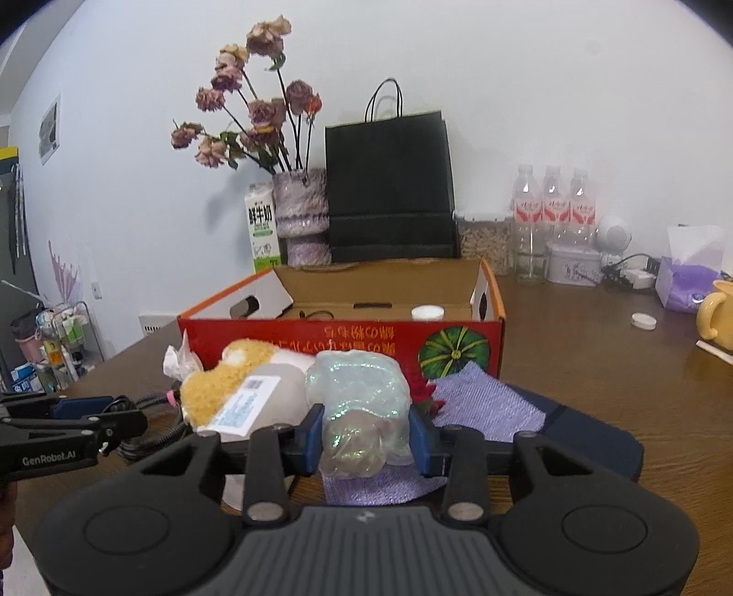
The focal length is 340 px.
By how much does the camera's distance to the spot at (117, 242) exceed its distance to the spot at (227, 315)?
[1] 131 cm [2] 71 cm [3] 242 cm
2
Compute the norm of the vector from the spot at (517, 212) to the spot at (360, 449).
[1] 37 cm [2] 22 cm [3] 63 cm
3
From the camera, how far is the spot at (336, 394)?
[1] 8 cm [2] 14 cm
2
which one is more distant the spot at (357, 95) or the spot at (360, 449)
[1] the spot at (360, 449) [2] the spot at (357, 95)
2
Give me the direct distance from the spot at (117, 242) to the spot at (227, 315).
[1] 118 cm [2] 174 cm
1
